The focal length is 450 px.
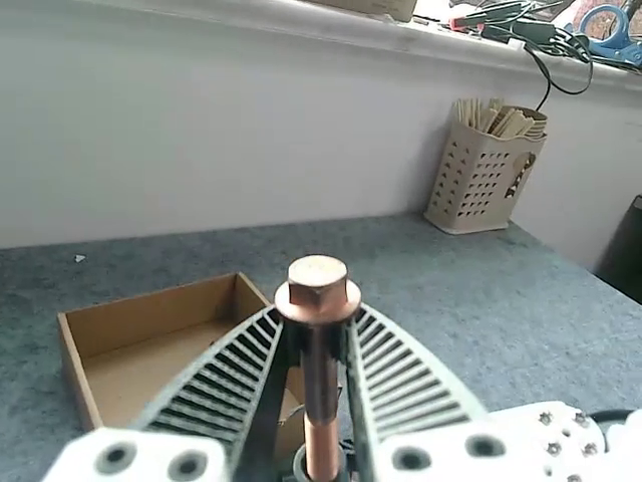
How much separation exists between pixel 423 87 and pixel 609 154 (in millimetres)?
460

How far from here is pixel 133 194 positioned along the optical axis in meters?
0.480

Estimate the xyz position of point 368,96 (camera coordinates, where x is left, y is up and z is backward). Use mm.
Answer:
(-58, 173, -549)

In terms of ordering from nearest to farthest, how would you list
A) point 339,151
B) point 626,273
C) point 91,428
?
point 91,428
point 339,151
point 626,273

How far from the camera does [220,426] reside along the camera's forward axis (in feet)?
0.283

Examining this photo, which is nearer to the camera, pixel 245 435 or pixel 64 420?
pixel 245 435

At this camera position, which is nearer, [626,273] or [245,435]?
[245,435]

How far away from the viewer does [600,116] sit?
0.745m

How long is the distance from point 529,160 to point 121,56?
53.2cm

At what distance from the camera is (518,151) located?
621 mm

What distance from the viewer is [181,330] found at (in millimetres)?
399

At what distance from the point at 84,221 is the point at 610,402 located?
0.551 meters

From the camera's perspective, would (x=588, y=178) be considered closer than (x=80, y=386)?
No

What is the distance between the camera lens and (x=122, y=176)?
1.525 feet

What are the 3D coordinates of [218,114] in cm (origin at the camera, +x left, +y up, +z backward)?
(10.7, 13.1, -47.6)

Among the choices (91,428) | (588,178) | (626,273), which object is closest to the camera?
(91,428)

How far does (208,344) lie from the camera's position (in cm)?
39.1

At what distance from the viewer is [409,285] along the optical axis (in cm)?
53.8

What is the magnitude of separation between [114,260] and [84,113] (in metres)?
0.145

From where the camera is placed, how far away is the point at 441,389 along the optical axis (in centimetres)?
9.0

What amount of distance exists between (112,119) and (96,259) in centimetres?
14.0

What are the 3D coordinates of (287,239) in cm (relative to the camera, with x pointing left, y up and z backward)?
(4.2, 0.1, -57.0)

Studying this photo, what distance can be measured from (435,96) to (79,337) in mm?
498
